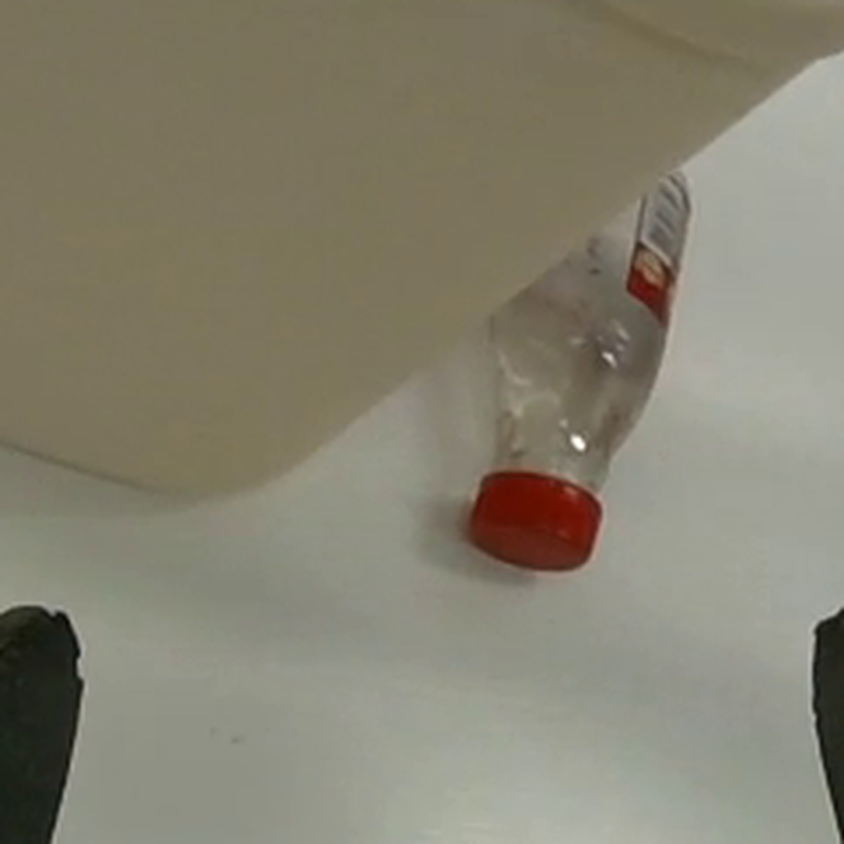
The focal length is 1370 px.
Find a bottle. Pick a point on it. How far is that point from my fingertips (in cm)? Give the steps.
Where the fingertips would meet: at (446, 621), depth ≈ 14.9 cm
Bottle: at (579, 337), depth ≈ 43.4 cm
Ahead = object depth − fingertip depth = 43.4 − 14.9 = 28.5 cm
Right of the fingertips ≈ 3.1 cm
Down from the fingertips ≈ -5.8 cm
Distance = √(ahead² + right² + down²) = √(28.5² + 3.1² + (-5.8)²) = 29.2 cm
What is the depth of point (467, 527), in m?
0.431
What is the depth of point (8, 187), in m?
0.263
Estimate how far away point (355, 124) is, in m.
0.226
